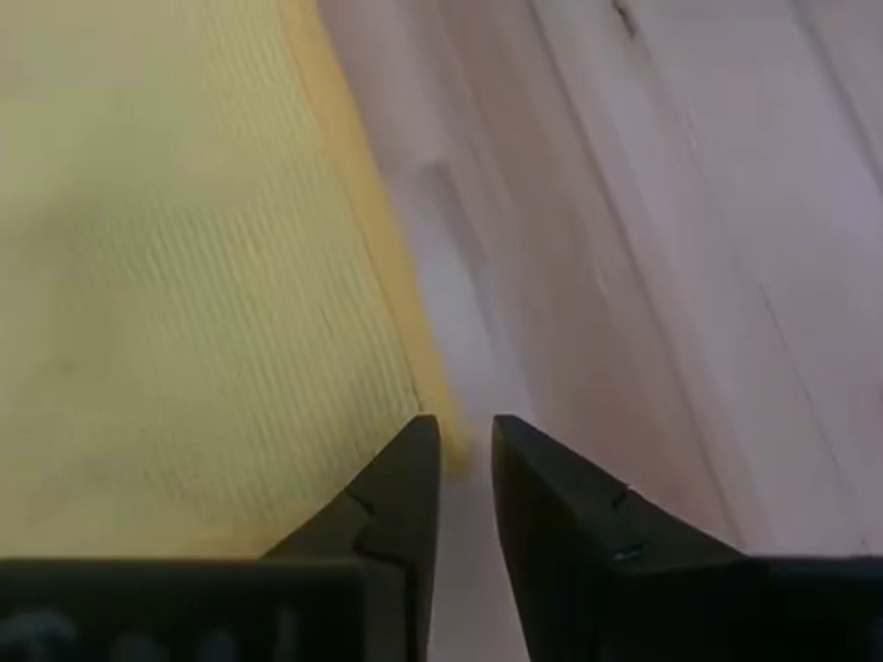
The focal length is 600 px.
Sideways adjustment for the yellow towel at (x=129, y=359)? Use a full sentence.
The horizontal offset in the image from the tool tip to the yellow towel at (x=129, y=359) is 0.062 m to the left.

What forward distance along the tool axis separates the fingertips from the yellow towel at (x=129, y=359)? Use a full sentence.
The fingertips would draw level with the yellow towel at (x=129, y=359) after a forward move of 0.006 m.

